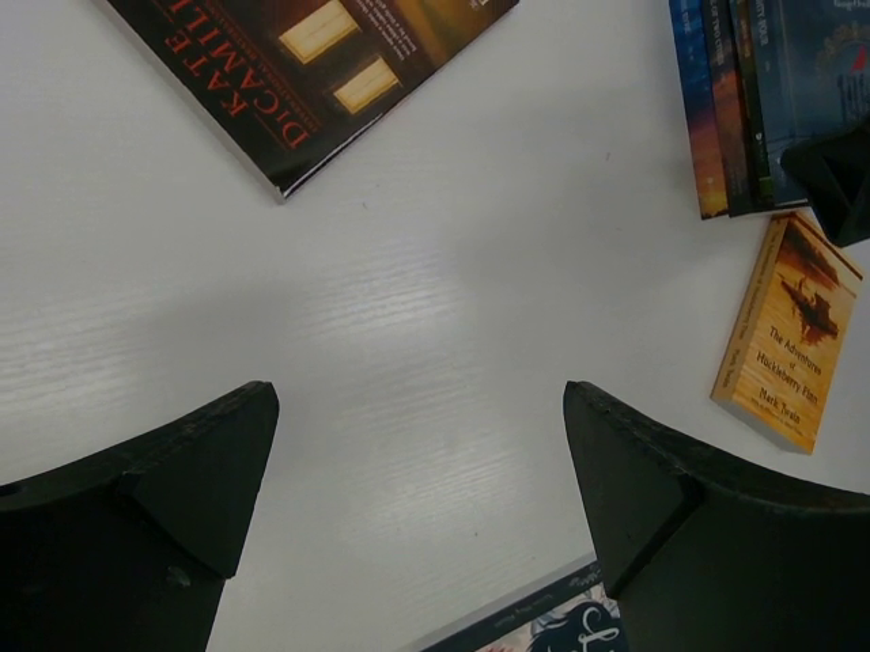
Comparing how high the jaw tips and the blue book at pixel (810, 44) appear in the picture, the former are lower.
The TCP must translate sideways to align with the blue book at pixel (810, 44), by 25 cm to the right.
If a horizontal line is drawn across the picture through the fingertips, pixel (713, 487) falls below it.
